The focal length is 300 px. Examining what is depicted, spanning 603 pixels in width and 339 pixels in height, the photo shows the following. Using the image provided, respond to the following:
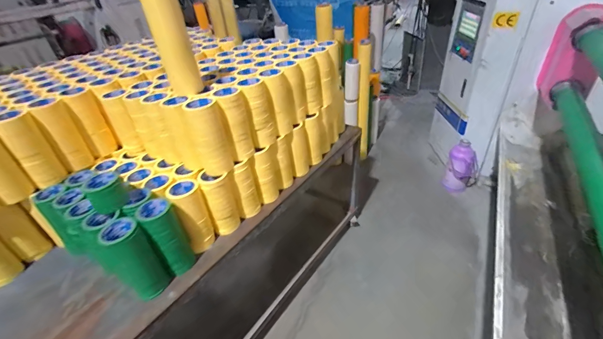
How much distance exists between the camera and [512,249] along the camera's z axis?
1.287 meters

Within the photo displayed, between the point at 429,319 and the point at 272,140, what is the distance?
125.2cm

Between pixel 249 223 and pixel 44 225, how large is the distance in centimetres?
70.9

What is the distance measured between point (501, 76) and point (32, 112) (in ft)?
7.383

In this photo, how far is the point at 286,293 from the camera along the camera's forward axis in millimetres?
1520

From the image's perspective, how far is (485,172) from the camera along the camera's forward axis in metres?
2.050

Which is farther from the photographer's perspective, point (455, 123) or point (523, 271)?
point (455, 123)

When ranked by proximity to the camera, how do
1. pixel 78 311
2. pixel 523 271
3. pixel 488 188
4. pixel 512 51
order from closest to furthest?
pixel 78 311 → pixel 523 271 → pixel 512 51 → pixel 488 188

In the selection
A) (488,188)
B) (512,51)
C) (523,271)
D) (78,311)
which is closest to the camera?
(78,311)

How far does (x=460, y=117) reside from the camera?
6.905 ft

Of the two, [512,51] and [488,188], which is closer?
[512,51]

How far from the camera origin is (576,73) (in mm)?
1548

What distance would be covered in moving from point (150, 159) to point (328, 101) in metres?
0.755

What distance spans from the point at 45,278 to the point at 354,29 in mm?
2482

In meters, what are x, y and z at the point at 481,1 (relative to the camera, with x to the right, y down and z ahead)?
(1.124, -1.052, 1.858)

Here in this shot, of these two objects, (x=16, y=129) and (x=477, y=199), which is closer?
(x=16, y=129)

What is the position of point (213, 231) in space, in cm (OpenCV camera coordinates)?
(-29.8, 21.0, 101.0)

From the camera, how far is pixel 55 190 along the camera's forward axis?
97.3 cm

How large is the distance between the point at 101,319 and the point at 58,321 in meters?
0.155

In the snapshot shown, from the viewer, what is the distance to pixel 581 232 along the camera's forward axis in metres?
1.072

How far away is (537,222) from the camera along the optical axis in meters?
1.357

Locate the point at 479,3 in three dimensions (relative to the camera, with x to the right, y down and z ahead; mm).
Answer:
(1138, -1059, 1896)

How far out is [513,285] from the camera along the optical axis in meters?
1.170
